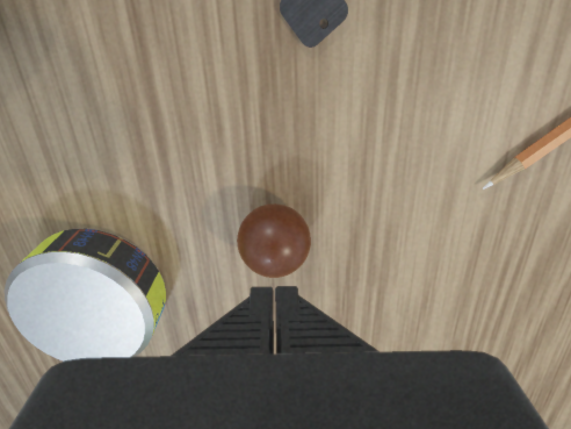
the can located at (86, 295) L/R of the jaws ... left
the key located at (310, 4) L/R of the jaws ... right
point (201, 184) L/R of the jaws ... left
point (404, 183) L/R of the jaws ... right
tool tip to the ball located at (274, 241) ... 6.6 centimeters
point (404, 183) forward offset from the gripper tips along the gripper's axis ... 9.9 centimeters
